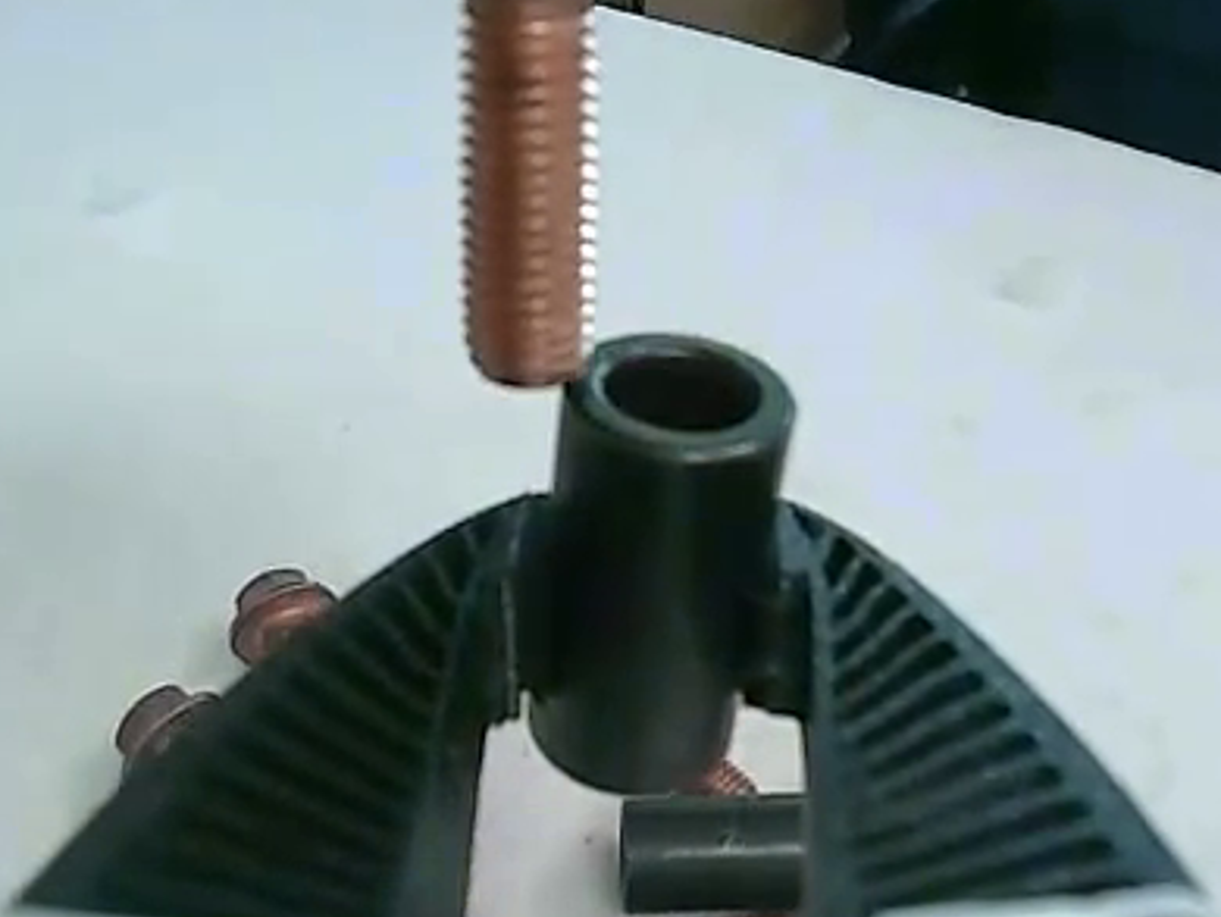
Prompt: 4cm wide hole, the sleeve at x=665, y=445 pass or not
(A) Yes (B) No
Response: A

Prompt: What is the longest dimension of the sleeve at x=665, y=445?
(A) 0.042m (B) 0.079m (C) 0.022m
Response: A

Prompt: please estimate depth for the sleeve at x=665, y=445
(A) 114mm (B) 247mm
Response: A

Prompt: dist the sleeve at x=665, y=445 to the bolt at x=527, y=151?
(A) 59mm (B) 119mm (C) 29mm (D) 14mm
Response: C

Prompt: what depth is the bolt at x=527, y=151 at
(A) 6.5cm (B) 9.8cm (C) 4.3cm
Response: B

